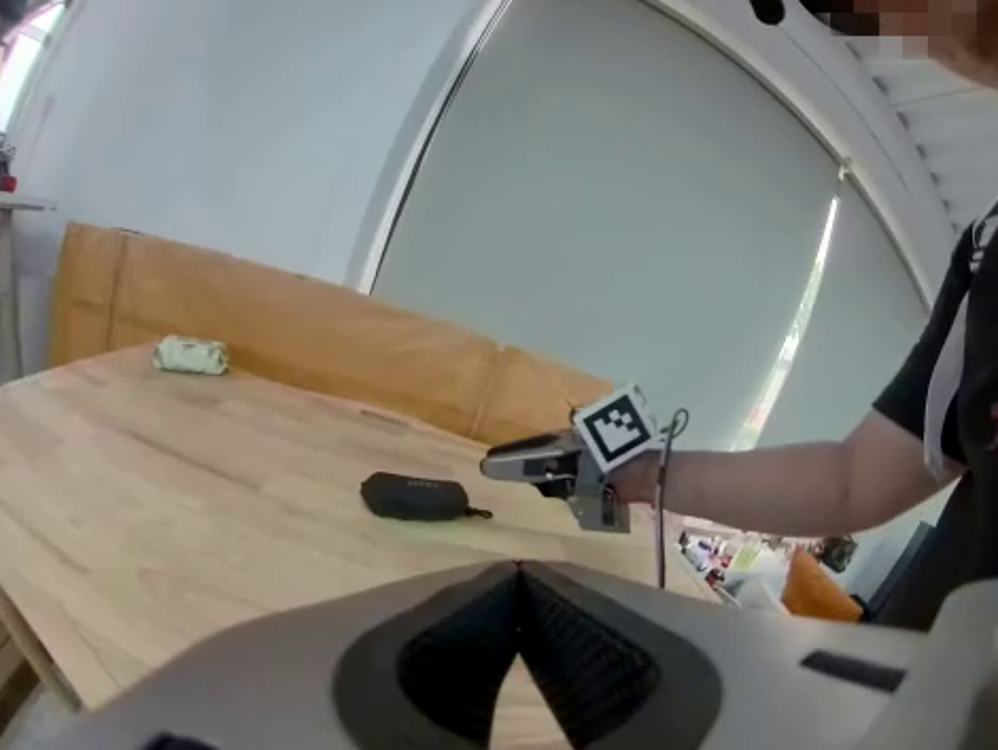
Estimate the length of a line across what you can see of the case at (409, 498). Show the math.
Actual span: about 16.1 cm
Edges: (363, 492), (470, 506)
Apparent span = sqrt((470 - 363)^2 + (506 - 492)^2) = 108 px
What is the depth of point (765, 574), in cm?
116.9
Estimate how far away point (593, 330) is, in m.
1.058
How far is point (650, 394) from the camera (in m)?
1.167
